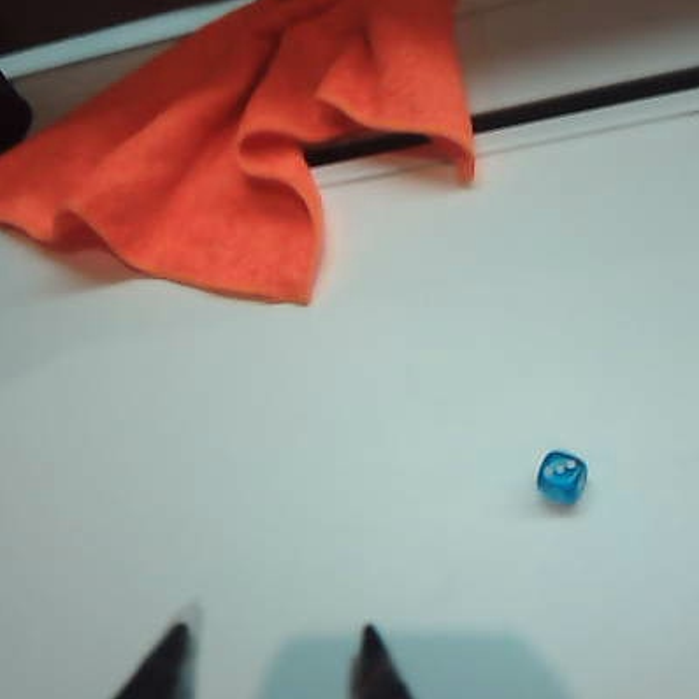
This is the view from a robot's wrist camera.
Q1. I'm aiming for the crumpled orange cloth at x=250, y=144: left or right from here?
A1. Left

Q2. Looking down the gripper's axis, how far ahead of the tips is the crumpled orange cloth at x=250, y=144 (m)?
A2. Approx. 0.284 m

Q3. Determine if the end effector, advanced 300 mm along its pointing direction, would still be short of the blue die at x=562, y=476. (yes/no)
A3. No

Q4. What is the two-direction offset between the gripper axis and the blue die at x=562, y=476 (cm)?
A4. 6.9 cm right, 6.7 cm down

